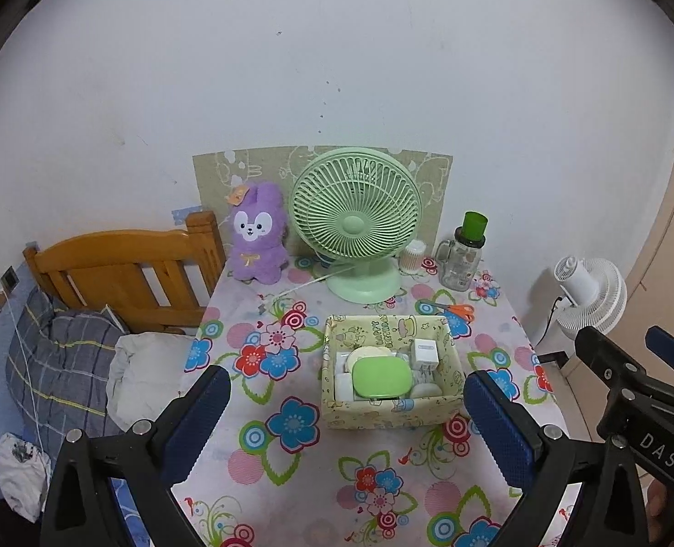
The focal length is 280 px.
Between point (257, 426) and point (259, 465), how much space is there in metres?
0.066

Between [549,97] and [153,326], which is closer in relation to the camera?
[549,97]

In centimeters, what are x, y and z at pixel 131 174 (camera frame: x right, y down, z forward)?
(-53.0, -26.2, 54.8)

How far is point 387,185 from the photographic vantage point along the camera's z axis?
39.3 cm

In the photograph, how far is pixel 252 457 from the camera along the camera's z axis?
0.338 m

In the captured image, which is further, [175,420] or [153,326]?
[153,326]

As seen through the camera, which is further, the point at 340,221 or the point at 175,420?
the point at 340,221

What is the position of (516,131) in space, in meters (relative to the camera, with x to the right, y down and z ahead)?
(0.431, -0.353, 0.519)

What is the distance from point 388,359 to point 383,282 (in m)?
0.230

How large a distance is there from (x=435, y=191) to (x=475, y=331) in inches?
13.35

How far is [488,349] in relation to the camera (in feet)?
1.624

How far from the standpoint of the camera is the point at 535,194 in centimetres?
61.9

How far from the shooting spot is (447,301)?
60.2 centimetres

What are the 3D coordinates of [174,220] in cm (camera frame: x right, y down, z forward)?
(-42.9, -14.5, 64.4)

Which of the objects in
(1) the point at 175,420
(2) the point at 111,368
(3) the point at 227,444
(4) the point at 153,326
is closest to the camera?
(1) the point at 175,420

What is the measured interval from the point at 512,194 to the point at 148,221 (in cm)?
98.6

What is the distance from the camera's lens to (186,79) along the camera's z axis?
0.431 metres

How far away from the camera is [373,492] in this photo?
301 mm

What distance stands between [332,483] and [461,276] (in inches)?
19.68

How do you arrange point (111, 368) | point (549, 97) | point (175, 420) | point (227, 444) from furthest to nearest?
point (111, 368), point (549, 97), point (227, 444), point (175, 420)

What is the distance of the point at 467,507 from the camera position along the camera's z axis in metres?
0.264

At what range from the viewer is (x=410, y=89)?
48.1cm

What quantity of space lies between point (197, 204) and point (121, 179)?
0.246 metres
